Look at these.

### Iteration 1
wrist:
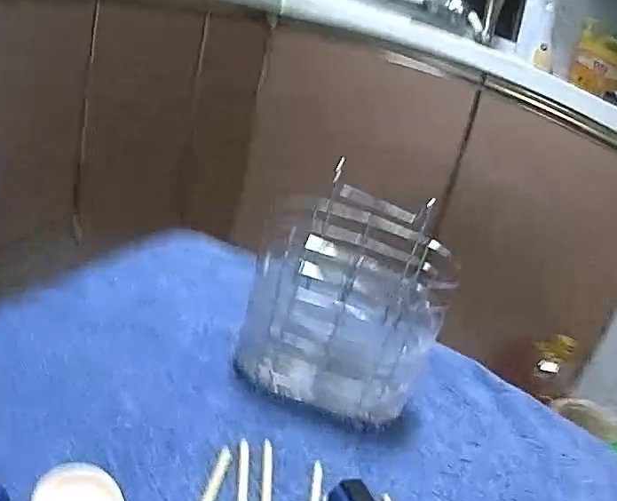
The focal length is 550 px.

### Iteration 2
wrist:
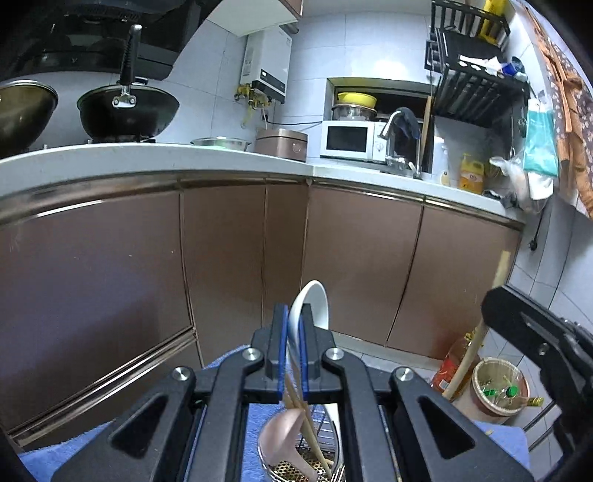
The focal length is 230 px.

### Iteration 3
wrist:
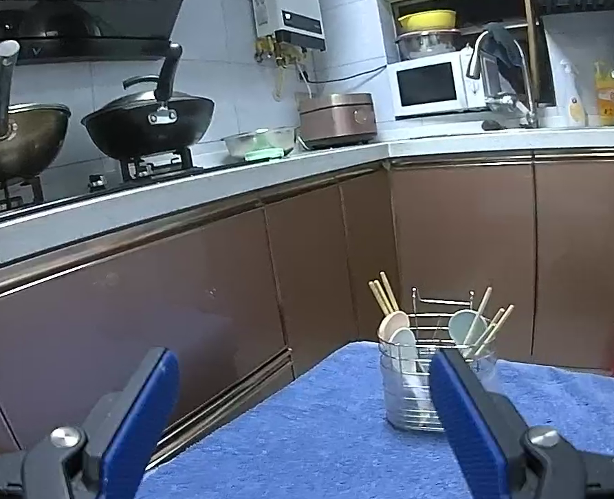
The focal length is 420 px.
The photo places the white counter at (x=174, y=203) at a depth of 613 mm.
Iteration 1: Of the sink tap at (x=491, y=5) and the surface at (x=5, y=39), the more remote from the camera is the sink tap at (x=491, y=5).
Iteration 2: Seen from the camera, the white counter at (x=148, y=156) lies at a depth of 279 mm.
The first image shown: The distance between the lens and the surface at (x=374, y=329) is 375 mm.
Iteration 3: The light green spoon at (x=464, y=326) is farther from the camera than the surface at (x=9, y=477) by 412 mm.
